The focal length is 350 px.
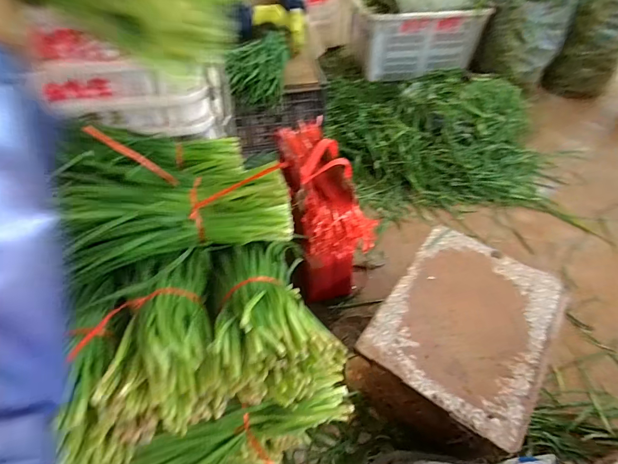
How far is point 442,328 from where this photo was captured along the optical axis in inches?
28.58

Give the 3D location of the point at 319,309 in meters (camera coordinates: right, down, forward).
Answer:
(0.029, 0.216, 0.970)

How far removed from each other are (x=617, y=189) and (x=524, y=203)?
28.6 cm

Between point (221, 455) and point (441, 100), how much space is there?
4.171 feet

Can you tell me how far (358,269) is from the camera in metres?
1.096

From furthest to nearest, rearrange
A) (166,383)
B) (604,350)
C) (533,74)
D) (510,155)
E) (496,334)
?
(533,74) > (510,155) > (604,350) > (496,334) > (166,383)

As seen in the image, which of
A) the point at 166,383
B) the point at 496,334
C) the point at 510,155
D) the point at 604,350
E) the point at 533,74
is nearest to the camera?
the point at 166,383

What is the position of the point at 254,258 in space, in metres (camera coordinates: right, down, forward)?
(-0.076, 0.037, 0.481)

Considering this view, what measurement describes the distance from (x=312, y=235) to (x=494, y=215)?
2.619ft

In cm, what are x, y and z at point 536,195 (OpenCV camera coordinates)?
(80.6, -12.8, 123.0)

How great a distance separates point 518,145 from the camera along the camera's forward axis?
4.289 ft

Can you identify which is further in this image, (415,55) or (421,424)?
(415,55)

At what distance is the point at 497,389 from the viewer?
64.3cm

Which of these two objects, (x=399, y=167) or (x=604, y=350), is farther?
(x=399, y=167)

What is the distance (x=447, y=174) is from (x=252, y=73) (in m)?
0.783

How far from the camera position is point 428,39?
154.0cm

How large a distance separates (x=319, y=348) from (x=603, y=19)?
169.4 cm

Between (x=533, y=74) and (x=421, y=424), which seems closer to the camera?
(x=421, y=424)

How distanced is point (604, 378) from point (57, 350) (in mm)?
1162

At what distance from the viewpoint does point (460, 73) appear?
52.30 inches

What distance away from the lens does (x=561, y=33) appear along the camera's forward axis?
1348 millimetres

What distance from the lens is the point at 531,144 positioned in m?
1.566

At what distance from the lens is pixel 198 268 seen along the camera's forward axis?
47.2cm
